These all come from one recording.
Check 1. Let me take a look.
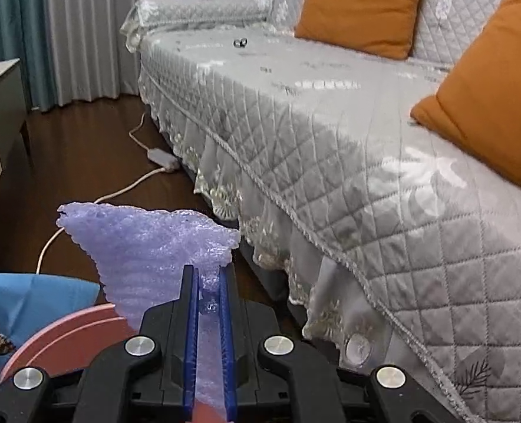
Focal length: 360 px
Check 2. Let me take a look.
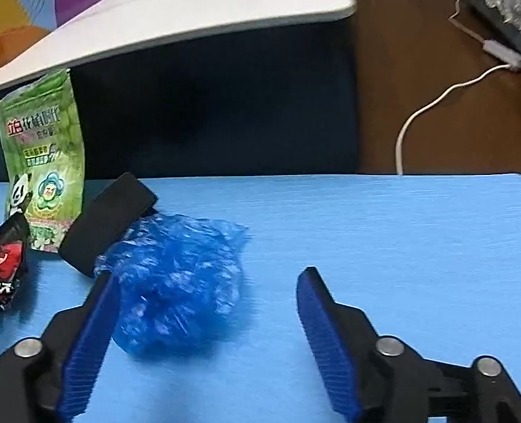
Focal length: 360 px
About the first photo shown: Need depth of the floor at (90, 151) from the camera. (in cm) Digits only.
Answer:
131.7
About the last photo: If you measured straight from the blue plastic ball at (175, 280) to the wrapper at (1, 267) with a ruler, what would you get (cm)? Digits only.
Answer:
13.0
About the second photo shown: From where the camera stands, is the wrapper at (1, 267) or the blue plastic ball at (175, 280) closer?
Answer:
blue plastic ball
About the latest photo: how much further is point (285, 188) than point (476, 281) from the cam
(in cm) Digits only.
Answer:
6.6
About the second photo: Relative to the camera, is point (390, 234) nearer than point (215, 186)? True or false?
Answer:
true
